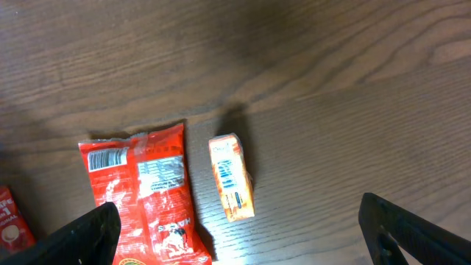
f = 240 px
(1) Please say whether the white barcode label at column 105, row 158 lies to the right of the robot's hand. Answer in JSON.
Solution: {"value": false}
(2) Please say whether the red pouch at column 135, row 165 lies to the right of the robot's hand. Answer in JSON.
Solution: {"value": false}
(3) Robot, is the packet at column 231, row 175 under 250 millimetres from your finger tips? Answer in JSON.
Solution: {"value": true}
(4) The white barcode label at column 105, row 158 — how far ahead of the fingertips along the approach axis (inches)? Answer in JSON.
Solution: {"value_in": 5}
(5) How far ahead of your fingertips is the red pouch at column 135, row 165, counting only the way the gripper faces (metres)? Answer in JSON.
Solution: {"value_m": 0.12}
